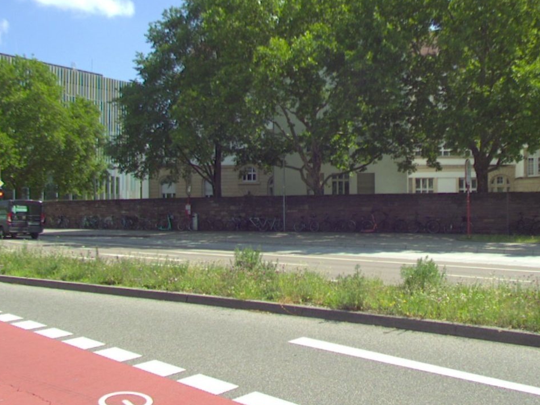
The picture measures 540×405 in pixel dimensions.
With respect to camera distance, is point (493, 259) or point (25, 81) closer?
point (493, 259)

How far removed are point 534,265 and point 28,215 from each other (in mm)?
27554

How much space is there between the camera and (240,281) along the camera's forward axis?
27.4ft

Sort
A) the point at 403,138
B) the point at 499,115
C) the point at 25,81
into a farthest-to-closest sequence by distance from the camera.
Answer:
1. the point at 25,81
2. the point at 403,138
3. the point at 499,115

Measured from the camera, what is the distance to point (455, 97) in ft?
92.6

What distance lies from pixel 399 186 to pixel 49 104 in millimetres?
31122

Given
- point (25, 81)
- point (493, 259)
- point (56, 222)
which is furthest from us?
point (25, 81)

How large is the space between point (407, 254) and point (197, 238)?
14197 mm

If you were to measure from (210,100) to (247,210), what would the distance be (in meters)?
8.41

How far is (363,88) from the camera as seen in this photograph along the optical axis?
25666mm

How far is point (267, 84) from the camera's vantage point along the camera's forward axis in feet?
88.4

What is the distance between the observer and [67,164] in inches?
2168

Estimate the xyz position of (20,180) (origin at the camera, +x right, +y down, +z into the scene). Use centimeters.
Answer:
(-2327, -203, 5456)

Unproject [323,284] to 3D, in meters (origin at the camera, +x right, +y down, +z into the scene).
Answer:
(0.77, 1.14, 8.02)

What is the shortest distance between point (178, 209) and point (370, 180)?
1507cm

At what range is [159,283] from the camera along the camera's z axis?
913 centimetres

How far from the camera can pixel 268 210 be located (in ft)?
118

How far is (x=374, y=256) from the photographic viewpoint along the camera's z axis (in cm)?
2040

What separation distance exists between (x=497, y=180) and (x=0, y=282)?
55.2 m

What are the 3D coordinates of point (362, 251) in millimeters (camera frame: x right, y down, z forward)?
(3735, 1925, 22559)

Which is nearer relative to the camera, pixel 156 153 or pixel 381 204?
pixel 381 204

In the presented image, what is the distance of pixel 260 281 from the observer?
9.51 m

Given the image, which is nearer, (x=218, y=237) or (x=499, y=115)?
(x=499, y=115)
